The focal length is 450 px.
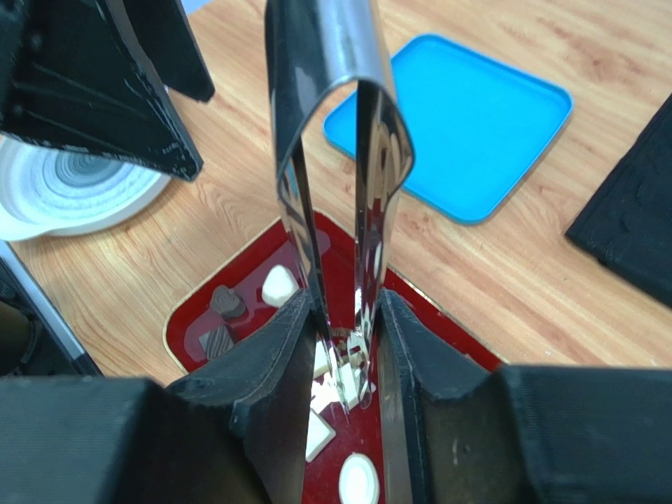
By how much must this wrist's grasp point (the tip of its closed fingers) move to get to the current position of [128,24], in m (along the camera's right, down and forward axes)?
(-0.078, -0.099, 0.015)

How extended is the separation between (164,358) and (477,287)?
0.257 metres

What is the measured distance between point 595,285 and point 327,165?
0.832 ft

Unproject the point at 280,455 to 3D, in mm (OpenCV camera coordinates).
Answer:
(-10, 37, 81)

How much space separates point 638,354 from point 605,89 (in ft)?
0.894

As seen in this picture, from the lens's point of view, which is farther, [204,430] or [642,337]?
[642,337]

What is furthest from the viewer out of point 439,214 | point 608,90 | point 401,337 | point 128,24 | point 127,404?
point 608,90

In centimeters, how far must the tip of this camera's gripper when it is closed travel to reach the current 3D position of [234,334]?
22.9

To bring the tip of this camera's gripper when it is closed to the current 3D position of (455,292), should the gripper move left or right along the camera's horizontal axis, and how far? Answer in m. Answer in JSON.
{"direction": "right", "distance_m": 0.094}

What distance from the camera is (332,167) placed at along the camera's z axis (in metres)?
0.432

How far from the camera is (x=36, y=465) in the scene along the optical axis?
0.030 metres

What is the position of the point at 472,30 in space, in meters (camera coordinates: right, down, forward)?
(0.155, -0.252, 0.506)

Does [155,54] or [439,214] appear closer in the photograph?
[155,54]

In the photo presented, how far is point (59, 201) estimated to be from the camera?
1.416 feet

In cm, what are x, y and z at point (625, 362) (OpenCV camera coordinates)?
(21.2, 8.1, 32.5)

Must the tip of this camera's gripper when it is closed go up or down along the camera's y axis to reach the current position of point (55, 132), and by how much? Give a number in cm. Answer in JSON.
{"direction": "up", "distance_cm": 6.5}

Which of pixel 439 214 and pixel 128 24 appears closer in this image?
pixel 128 24

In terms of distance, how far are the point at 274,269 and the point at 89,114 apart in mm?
204

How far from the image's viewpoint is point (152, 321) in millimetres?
376

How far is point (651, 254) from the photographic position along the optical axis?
34.7cm

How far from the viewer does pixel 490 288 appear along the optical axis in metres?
0.361

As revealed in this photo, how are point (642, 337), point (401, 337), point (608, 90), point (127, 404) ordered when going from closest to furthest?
point (127, 404)
point (401, 337)
point (642, 337)
point (608, 90)

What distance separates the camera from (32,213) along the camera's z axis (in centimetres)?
42.3

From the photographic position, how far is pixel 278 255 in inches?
15.32

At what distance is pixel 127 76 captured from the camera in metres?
0.176

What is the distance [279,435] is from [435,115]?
41.7 centimetres

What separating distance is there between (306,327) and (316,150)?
0.342m
